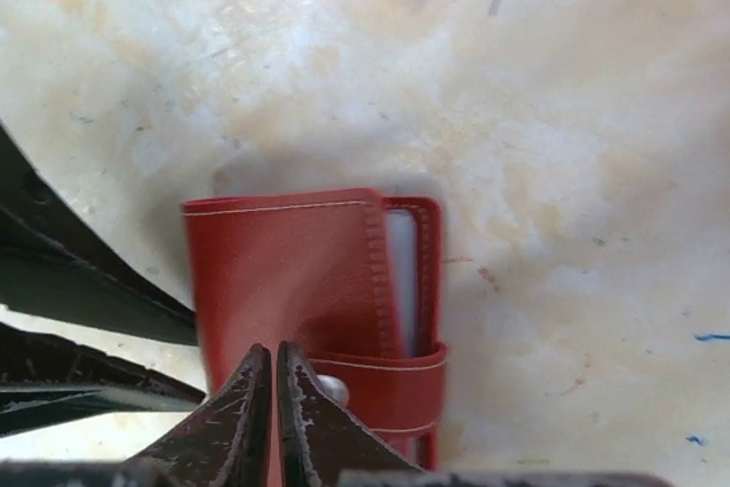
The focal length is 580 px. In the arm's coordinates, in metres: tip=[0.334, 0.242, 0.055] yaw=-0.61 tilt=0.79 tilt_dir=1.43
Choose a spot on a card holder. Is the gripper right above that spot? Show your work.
Card holder: at (295, 266)
Spot straight below the gripper: (328, 319)
Gap right in the image ≈ 0.000 m
Gap up in the image ≈ 0.022 m
Image right, in the arm's axes = (cos(yaw), sin(yaw)) = (cos(-0.61), sin(-0.61)) = (0.820, -0.573)
Image up, in the arm's axes = (-sin(yaw), cos(yaw)) = (0.573, 0.820)
Move = gap right × image right + gap up × image up = 0.000 × (0.820, -0.573) + 0.022 × (0.573, 0.820) = (0.013, 0.018) m
Target = tip + move = (0.334, 0.242) + (0.013, 0.018) = (0.347, 0.260) m
Distance to move = √(0.013² + 0.018²) = 0.022 m
Lined up (within 0.02 m)? 0.022 ≥ 0.02, so no
